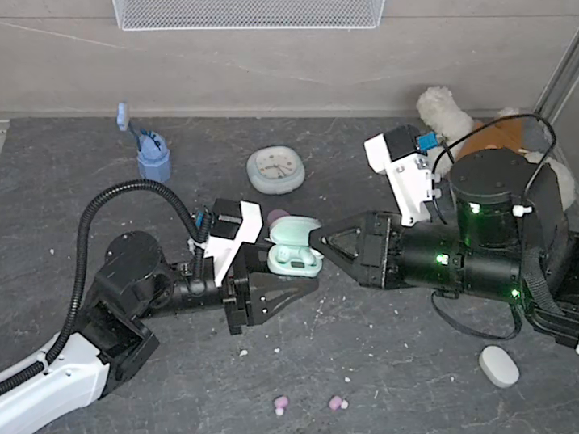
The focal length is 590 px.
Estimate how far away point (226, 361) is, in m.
0.898
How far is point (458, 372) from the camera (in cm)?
89.1
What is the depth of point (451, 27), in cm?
109.8
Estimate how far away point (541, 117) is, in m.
1.264
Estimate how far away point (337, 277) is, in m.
0.996
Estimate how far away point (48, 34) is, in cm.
111.2
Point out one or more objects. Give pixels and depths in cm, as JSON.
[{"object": "white earbud case", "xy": [504, 372], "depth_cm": 85.2}]
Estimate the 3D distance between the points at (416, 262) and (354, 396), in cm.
45.2
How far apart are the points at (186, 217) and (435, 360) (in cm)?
55.1
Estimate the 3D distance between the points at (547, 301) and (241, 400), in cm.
55.7
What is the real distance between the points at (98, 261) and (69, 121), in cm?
34.7
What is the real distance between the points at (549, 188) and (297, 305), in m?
0.608
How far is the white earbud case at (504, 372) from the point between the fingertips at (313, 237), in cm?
46.3
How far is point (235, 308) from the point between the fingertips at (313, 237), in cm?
10.8
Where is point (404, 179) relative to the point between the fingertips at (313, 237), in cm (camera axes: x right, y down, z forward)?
7.7, -6.0, -5.4
